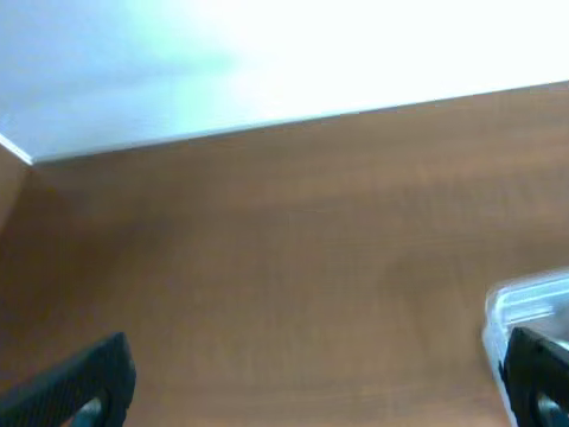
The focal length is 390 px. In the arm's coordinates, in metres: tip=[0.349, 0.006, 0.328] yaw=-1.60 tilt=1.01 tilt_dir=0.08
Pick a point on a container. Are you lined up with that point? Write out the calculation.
Container: pixel (551, 301)
Going straight down, the gripper lands at: (380, 424)
Error right in the image ≈ 0.187 m
Error up in the image ≈ 0.112 m
Image right, in the arm's axes = (cos(yaw), sin(yaw)) = (cos(-1.60), sin(-1.60)) = (-0.029, -1.000)
Image up, in the arm's axes = (-sin(yaw), cos(yaw)) = (1.000, -0.029)
Move = error right * image right + error up * image up = 0.187 * (-0.029, -1.000) + 0.112 * (1.000, -0.029) = (0.107, -0.190) m
Goal = tip + move = (0.349, 0.006) + (0.107, -0.190) = (0.456, -0.184) m
Length of the move = sqrt(0.107^2 + (-0.190)^2) = 0.218 m
Lined up (within 0.02 m)? 0.218 >= 0.02, so no
